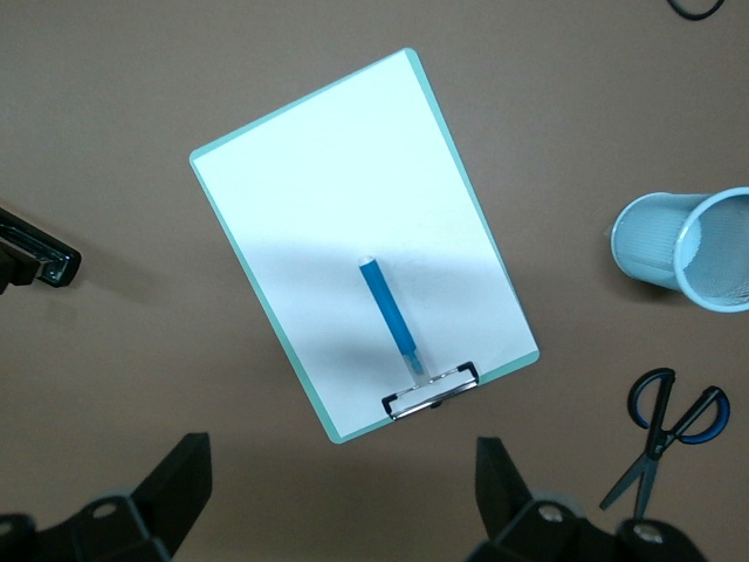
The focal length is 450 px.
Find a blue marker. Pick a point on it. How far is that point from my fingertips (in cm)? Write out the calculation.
Where the fingertips would meet: pixel (347, 448), depth ≈ 16.4 cm
Blue marker: pixel (370, 269), depth ≈ 40.9 cm
Ahead = object depth − fingertip depth = 40.9 − 16.4 = 24.5 cm
Right of the fingertips ≈ 0.5 cm
Down from the fingertips ≈ -7.2 cm
Distance = √(ahead² + right² + down²) = √(24.5² + 0.5² + (-7.2)²) = 25.5 cm
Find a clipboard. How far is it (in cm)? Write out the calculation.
Location: (349, 175)
Opposite edges: (261, 304), (477, 201)
Apparent span = √((477 − 261)² + (304 − 201)²) = 239 px
True span ≈ 22.2 cm
Distance = focal length × true span ÷ apparent span = 450 × 22.2 ÷ 239 = 41.8 cm
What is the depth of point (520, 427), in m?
0.45
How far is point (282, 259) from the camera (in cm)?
42.2
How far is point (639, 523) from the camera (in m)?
0.10
